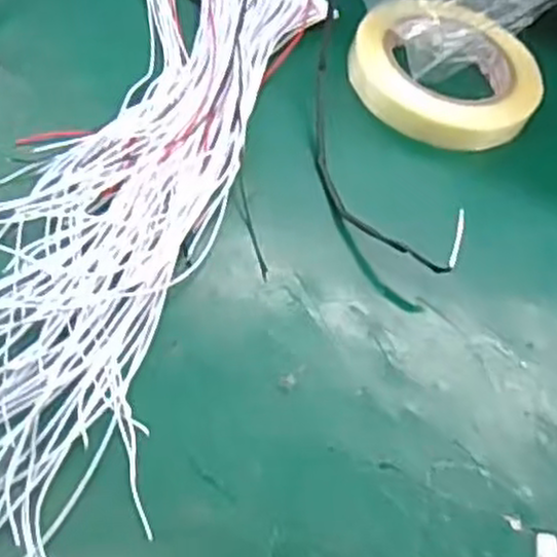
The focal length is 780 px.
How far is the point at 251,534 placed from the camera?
324mm

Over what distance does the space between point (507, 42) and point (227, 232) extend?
0.24 m

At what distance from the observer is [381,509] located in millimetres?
346

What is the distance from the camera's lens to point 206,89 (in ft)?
1.46

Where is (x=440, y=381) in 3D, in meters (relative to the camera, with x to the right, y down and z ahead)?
(0.075, 0.048, 0.385)

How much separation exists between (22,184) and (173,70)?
12.5cm

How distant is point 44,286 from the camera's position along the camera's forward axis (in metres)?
0.35

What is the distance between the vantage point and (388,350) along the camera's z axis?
15.38 inches

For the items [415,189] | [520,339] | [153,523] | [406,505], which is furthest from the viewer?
[415,189]

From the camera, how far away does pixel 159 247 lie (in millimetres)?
388

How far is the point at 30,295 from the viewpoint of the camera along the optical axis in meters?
0.35

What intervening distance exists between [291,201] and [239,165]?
34 mm

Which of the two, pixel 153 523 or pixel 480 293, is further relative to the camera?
pixel 480 293

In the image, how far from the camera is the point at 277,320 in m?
0.39

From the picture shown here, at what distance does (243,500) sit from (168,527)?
3.4 cm

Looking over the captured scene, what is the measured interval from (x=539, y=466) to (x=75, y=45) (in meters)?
0.34

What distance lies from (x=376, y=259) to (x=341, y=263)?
0.02 m

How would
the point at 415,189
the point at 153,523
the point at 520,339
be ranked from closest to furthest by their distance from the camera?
the point at 153,523 → the point at 520,339 → the point at 415,189

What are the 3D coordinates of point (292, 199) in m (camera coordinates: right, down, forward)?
(0.007, -0.043, 0.432)

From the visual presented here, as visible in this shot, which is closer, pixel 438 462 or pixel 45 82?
pixel 438 462

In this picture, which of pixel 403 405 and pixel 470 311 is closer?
pixel 403 405

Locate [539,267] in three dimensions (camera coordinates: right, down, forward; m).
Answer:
(0.140, -0.006, 0.451)

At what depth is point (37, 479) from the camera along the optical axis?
308 mm
